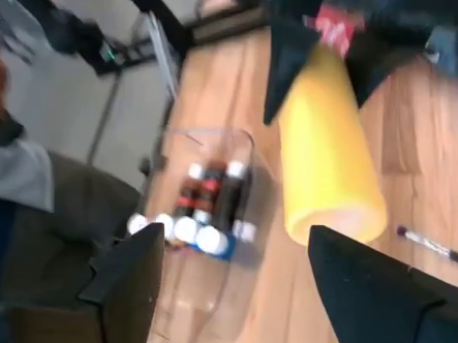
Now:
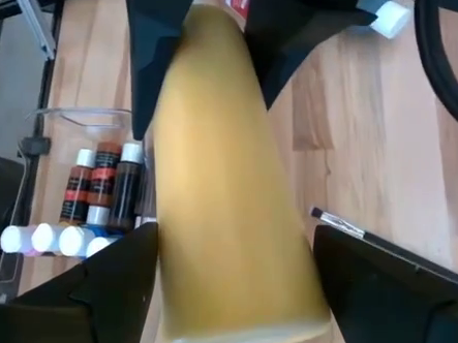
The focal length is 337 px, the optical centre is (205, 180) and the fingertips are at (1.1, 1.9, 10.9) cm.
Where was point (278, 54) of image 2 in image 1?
[369, 75]
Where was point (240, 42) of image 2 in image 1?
[343, 69]
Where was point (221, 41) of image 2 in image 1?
[331, 67]
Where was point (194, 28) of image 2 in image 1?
[313, 57]
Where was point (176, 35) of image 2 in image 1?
[301, 60]
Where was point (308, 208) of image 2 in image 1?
[394, 225]
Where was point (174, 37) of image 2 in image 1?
[300, 61]
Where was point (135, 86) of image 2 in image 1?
[272, 88]
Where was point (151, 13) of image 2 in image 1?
[290, 43]
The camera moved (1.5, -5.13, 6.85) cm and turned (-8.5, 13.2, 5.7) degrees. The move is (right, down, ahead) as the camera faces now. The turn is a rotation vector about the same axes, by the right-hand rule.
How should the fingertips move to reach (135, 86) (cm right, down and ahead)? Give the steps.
Same point in image 1: (272, 88)
Lens distortion: small
Without the rotation = (272, 88) rotated by (8.5, -13.2, -5.7) degrees = (183, 31)
Disparity in y = 31 - 86 = -55 px
Pixels from centre = 31 - 180 = -149 px
Depth = (focal length * move down - pixels from centre * move ahead) / disparity = (337 * (-5.13) - (-149) * 6.85) / (-55) = (-1728.81 - (-1020.65)) / (-55) = -708.16 / (-55) = 12.9 cm
Right of the camera = (x - centre x) * depth / focal length = (135 - 205) * 12.9 / 337 = -2.7 cm
Down from the camera = (y - centre y) * depth / focal length = (86 - 180) * 12.9 / 337 = -3.6 cm
Offset = (right, down, depth) - fingertips = (-2.7, -3.6, 12.9) - (1.1, 1.9, 10.9) = (-3.8, -5.5, 2.0) cm
Between the fingers? no
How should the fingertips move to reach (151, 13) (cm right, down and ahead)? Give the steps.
Same point in image 1: (290, 43)
Lens distortion: small
Without the rotation = (290, 43) rotated by (8.5, -13.2, -5.7) degrees = (197, -19)
Disparity in x = 197 - 151 = 46 px
Pixels from centre = 197 - 205 = -8 px
Depth = (focal length * move right - pixels from centre * move ahead) / disparity = (337 * 1.5 - (-8) * 6.85) / 46 = (505.5 - (-54.8)) / 46 = 560.3 / 46 = 12.2 cm
Right of the camera = (x - centre x) * depth / focal length = (151 - 205) * 12.2 / 337 = -2.0 cm
Down from the camera = (y - centre y) * depth / focal length = (13 - 180) * 12.2 / 337 = -6.0 cm
Offset = (right, down, depth) - fingertips = (-2.0, -6.0, 12.2) - (1.1, 1.9, 10.9) = (-3.1, -7.9, 1.3) cm
Between the fingers? no
